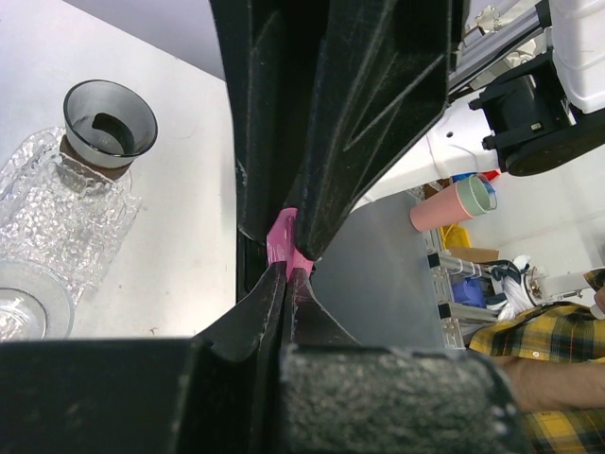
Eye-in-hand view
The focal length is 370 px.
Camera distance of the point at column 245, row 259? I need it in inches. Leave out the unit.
20.8
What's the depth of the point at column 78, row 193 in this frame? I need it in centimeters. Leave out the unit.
41.4
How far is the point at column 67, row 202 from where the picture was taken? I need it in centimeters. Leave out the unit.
40.3
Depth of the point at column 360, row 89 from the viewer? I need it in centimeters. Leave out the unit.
9.9
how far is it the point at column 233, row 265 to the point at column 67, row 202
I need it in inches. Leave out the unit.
8.3
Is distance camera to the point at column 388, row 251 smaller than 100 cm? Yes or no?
Yes.
